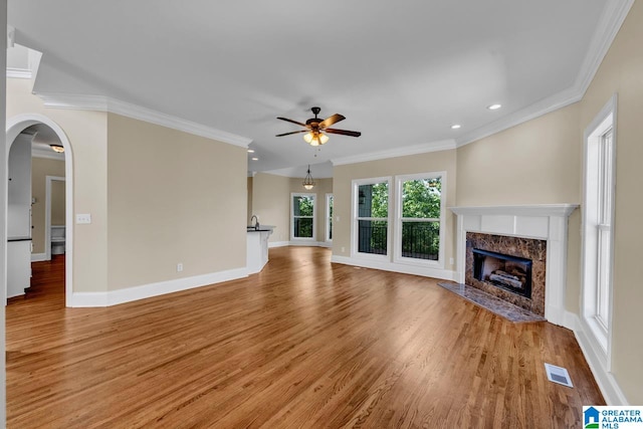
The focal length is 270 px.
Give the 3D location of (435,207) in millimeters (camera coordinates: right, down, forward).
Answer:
(2371, -146, 5543)

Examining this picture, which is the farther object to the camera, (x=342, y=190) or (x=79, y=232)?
(x=342, y=190)

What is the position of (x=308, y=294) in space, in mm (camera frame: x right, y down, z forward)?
(-200, 1281, 4250)

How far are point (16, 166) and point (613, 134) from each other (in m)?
7.54

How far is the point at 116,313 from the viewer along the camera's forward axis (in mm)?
3322

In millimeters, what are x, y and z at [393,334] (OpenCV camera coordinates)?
(775, 1289, 2875)

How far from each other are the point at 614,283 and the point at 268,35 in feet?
10.7

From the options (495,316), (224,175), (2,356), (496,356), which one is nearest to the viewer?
(2,356)

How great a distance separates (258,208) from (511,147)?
7.94 m

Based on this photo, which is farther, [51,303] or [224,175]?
[224,175]

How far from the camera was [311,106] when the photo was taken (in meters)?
3.63

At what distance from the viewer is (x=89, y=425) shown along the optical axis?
1.60m

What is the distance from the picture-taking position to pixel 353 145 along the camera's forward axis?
5617 millimetres

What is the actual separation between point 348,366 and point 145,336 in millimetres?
2108

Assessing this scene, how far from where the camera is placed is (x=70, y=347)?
251cm

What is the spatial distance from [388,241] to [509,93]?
3679mm

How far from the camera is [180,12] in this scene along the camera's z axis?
1972 millimetres

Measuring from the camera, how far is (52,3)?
1.92 metres

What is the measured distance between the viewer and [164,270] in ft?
13.7

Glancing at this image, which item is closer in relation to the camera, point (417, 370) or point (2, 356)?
point (2, 356)

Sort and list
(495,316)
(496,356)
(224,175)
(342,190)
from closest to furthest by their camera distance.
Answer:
1. (496,356)
2. (495,316)
3. (224,175)
4. (342,190)

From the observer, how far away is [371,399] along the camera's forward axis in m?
1.86

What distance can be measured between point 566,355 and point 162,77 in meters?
4.97
